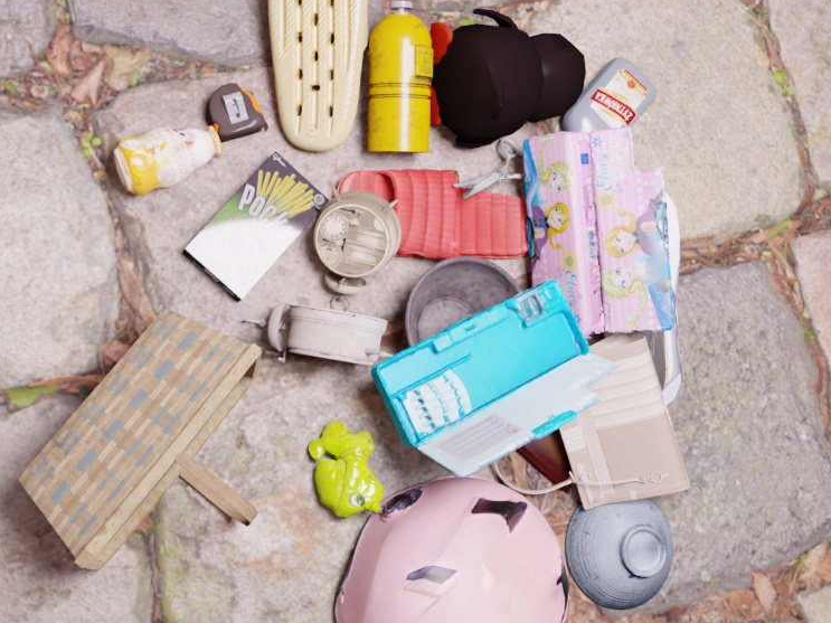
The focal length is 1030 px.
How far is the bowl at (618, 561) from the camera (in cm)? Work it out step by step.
Edge pixels: (618, 502), (618, 610)
True span ≈ 11.9 cm
Apparent span = 610 - 502 = 108 px
Distance from the camera = focal length * true span / apparent span = 1030 * 11.9 / 108 = 113.5 cm
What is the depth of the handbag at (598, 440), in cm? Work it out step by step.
Edge pixels: (490, 467), (686, 468)
True span ≈ 21.7 cm
Apparent span = sqrt((686 - 490)^2 + (468 - 467)^2) = 196 px
Distance from the camera = focal length * true span / apparent span = 1030 * 21.7 / 196 = 114.0 cm
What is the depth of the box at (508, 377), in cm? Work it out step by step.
Edge pixels: (398, 432), (584, 336)
True span ≈ 21.4 cm
Apparent span = sqrt((584 - 398)^2 + (432 - 336)^2) = 209 px
Distance from the camera = focal length * true span / apparent span = 1030 * 21.4 / 209 = 105.5 cm
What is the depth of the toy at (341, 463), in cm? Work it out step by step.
Edge pixels: (335, 421), (354, 515)
True span ≈ 10.1 cm
Apparent span = sqrt((354 - 335)^2 + (515 - 421)^2) = 96 px
Distance from the camera = focal length * true span / apparent span = 1030 * 10.1 / 96 = 108.4 cm
